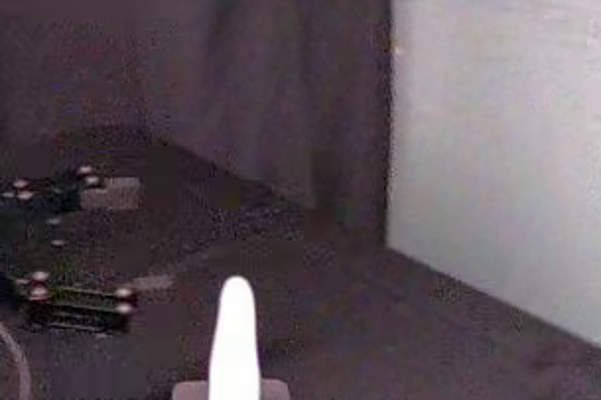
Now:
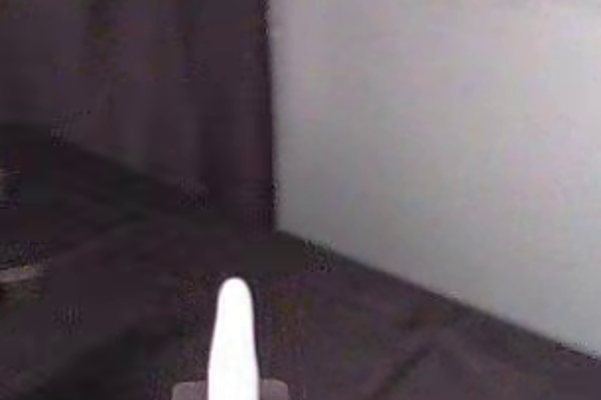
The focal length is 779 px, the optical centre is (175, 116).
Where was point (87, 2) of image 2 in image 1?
[211, 13]
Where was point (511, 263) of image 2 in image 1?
out of view
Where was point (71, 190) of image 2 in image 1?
[191, 199]
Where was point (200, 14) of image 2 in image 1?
[321, 29]
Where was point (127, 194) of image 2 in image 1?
[246, 206]
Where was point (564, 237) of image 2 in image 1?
out of view
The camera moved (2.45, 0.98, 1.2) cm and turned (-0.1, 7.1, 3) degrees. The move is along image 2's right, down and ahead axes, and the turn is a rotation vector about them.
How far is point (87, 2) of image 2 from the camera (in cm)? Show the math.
In image 1: (211, 13)
Lens distortion: small
Without the rotation = (211, 13) rotated by (0.1, -7.1, -3) degrees = (109, 12)
Disparity in x = 109 - 87 = 22 px
Pixels from centre = 109 - 175 = -66 px
Depth = (focal length × move right - pixels from centre × move ahead) / disparity = (779 × 2.45 - (-66) × 1.2) / 22 = (1908.55 - (-79.2)) / 22 = 1987.75 / 22 = 90.4 cm
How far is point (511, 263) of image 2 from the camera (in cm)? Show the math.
In image 1: out of view, so can't triangulate
Estimated depth ≈ 81.6 cm
